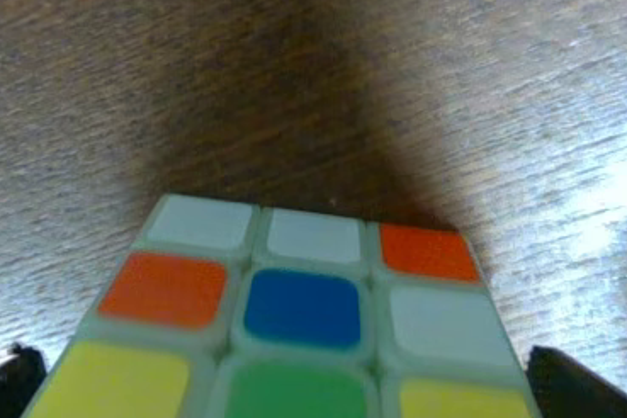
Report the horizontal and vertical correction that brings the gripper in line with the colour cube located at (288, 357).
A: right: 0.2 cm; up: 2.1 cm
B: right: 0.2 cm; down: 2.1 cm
A: right: 0.2 cm; up: 2.1 cm
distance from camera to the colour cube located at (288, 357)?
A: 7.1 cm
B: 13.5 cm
A: 7.1 cm
